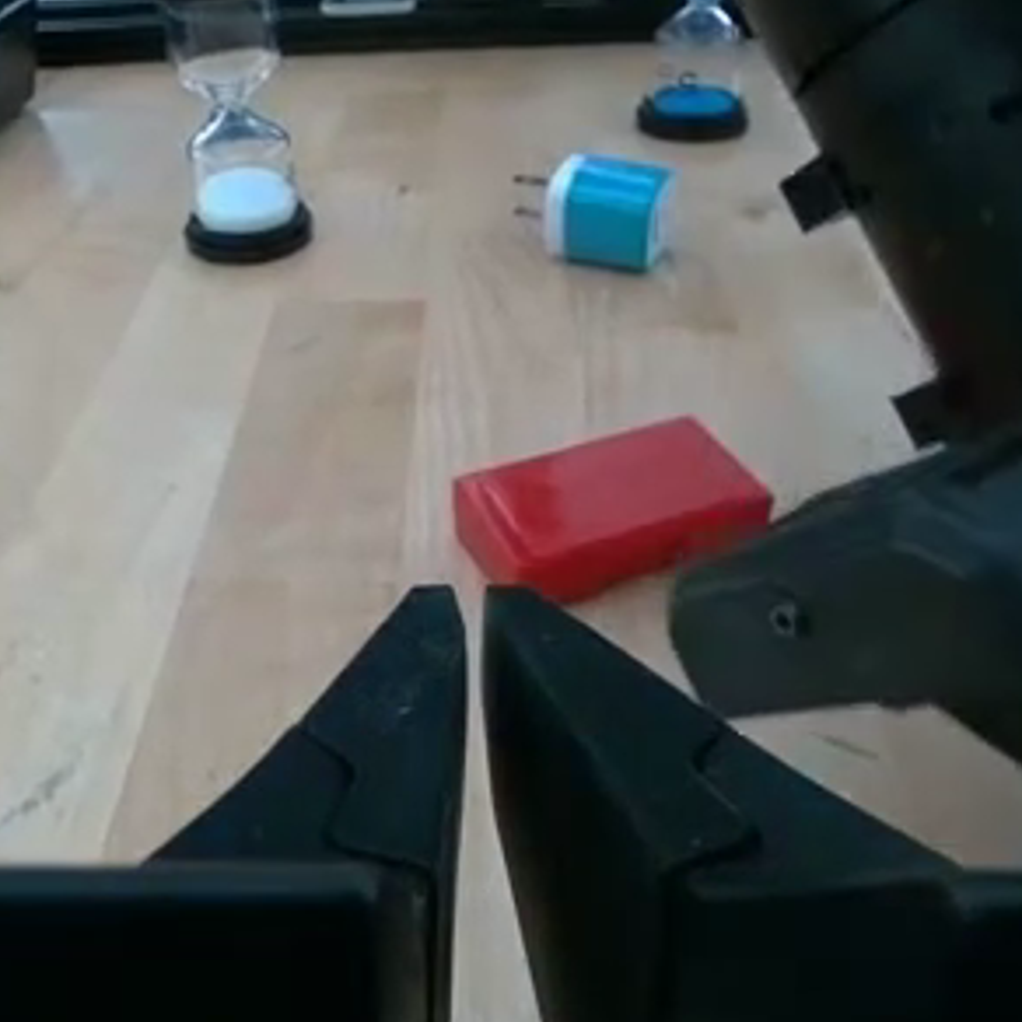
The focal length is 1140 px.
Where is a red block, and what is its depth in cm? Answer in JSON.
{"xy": [593, 516], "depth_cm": 24.0}
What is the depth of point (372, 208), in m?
0.427
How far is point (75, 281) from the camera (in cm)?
39.2
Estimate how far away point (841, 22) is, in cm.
16.4
